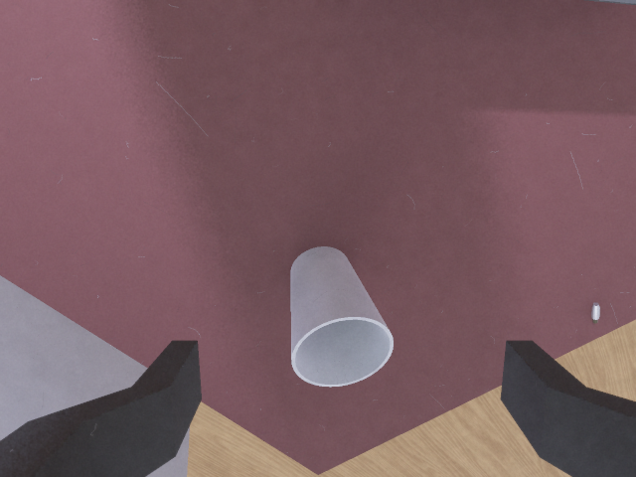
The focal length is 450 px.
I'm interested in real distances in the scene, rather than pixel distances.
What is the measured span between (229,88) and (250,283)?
7.72 inches

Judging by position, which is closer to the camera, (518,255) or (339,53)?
(339,53)

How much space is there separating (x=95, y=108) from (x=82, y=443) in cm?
28.5

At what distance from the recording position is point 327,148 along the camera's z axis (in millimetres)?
381

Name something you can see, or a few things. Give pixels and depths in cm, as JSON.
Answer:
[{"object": "cup", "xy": [328, 302], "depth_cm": 36.6}, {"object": "plug", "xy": [595, 312], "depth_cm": 57.1}]

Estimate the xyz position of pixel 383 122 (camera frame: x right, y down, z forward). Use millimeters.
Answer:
(54, -97, 376)

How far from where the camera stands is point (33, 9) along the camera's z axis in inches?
11.32

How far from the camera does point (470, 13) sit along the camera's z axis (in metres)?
0.34

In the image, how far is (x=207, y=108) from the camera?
0.34m

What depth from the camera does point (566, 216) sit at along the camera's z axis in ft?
1.56

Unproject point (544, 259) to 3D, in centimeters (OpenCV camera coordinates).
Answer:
(25.6, 2.4, 50.9)

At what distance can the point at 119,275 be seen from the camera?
0.42 m

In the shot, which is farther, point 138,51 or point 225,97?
point 225,97

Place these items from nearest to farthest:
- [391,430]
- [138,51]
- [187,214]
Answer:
[138,51], [187,214], [391,430]

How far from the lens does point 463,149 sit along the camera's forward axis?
0.41 m

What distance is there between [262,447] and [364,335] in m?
1.77

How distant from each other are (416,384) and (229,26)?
0.50 metres

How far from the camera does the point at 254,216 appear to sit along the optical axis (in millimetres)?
408
